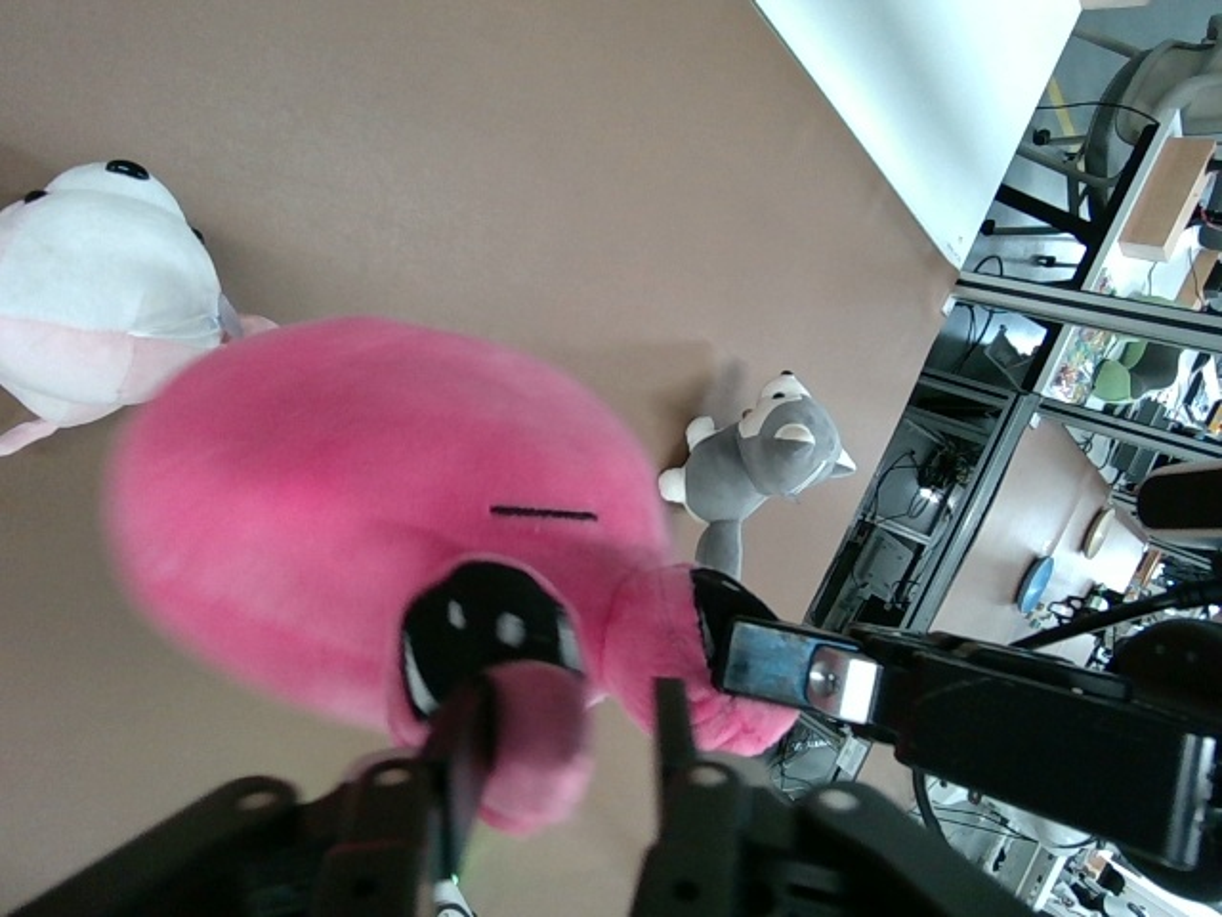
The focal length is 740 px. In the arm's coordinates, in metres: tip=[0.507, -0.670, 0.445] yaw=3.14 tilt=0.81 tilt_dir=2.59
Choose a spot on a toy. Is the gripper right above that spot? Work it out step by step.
Toy: at (367, 511)
Spot straight below the gripper: (570, 746)
Gap right in the image ≈ 0.005 m (measured in the arm's xy plane; from this camera angle, the point appears left of the landing spot)
Gap up in the image ≈ 0.013 m
Image right, in the arm's axes = (cos(yaw), sin(yaw)) = (cos(3.14), sin(3.14)) = (-1.000, 0.002)
Image up, in the arm's axes = (-sin(yaw), cos(yaw)) = (-0.002, -1.000)
Move = gap right × image right + gap up × image up = 0.005 × (-1.000, 0.002) + 0.013 × (-0.002, -1.000) = (-0.005, -0.013) m
New position = tip + move = (0.507, -0.670) + (-0.005, -0.013) = (0.502, -0.683) m
Length of the move = √((-0.005)² + (-0.013)²) = 0.014 m
Lined up (within 0.02 m)? 0.014 < 0.02, so yes
